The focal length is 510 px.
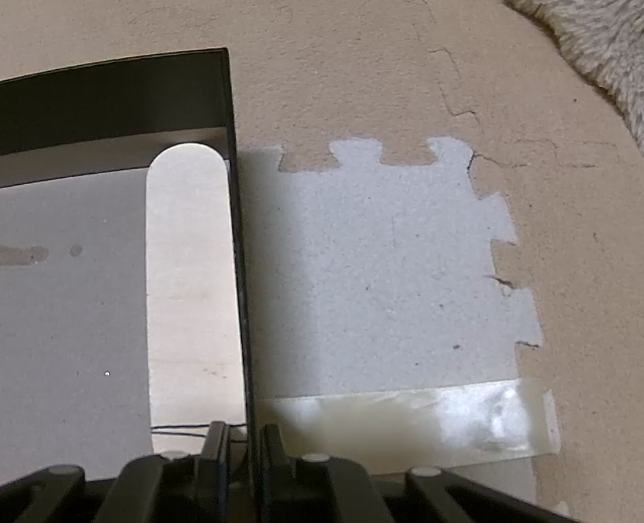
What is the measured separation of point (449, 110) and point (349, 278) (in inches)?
4.35

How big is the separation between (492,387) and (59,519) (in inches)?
6.79

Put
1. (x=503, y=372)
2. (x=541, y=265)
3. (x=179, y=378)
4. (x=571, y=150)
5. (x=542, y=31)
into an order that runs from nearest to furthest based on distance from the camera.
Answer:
(x=179, y=378), (x=503, y=372), (x=541, y=265), (x=571, y=150), (x=542, y=31)

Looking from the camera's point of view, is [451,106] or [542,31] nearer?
[451,106]

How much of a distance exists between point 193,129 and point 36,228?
0.083m

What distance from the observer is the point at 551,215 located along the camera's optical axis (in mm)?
232

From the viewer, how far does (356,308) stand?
0.204 meters

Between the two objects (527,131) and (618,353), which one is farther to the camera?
(527,131)

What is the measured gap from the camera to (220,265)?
0.187 metres

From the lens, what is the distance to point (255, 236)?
0.695 feet

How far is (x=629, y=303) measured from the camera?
0.720 feet

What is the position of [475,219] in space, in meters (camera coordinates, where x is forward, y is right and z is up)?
(0.226, 0.070, 0.020)

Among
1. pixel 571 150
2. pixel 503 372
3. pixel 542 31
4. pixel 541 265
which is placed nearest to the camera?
pixel 503 372

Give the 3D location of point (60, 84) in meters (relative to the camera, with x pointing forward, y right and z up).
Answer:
(0.163, -0.094, 0.068)

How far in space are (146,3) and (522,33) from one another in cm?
23.2

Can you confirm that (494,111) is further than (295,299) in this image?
Yes

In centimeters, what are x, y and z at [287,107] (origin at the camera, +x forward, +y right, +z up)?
(24.1, -1.5, 7.5)

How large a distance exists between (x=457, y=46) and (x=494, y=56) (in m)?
0.023

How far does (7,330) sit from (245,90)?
6.26 inches

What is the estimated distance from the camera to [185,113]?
0.630 ft

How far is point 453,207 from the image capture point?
0.227 metres

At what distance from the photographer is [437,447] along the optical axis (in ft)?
0.605

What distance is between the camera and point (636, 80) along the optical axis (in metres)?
0.239
